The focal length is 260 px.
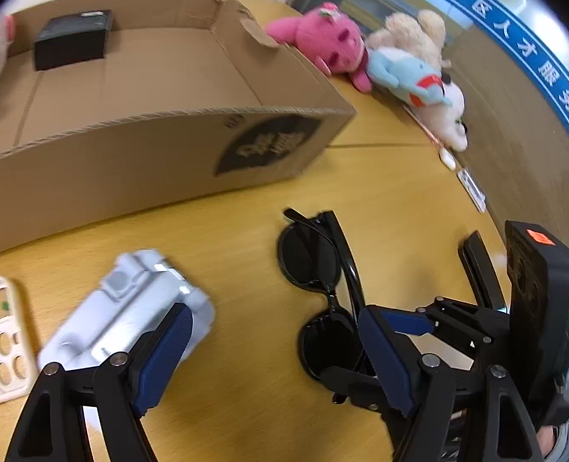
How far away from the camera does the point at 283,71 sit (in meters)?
0.224

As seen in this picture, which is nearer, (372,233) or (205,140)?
(205,140)

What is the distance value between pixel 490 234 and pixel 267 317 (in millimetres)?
552

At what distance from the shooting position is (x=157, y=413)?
0.106m

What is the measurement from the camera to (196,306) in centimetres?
13.1

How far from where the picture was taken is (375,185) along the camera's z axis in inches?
11.39

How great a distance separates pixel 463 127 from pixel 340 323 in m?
0.536

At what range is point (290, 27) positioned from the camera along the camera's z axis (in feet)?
1.211

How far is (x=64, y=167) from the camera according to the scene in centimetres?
8.3

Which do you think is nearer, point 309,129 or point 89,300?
point 89,300

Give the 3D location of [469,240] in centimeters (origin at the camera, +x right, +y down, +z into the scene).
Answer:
(27.8, 1.3, 31.7)

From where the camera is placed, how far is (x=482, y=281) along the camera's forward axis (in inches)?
11.71

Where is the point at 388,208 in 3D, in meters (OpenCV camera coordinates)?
(0.120, -0.027, 0.281)

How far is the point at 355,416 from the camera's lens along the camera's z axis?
0.153m

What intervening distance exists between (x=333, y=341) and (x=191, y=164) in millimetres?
147

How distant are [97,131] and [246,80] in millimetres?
238

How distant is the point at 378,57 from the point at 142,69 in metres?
0.419

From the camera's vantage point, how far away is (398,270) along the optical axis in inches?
9.52

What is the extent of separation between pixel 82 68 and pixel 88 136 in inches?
8.96

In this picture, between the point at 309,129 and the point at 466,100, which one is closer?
the point at 309,129

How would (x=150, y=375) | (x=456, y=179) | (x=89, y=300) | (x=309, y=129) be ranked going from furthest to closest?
(x=456, y=179), (x=309, y=129), (x=89, y=300), (x=150, y=375)

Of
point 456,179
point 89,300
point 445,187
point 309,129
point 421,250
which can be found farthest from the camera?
point 456,179

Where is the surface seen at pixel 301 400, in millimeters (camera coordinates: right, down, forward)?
(12, 112, 145)
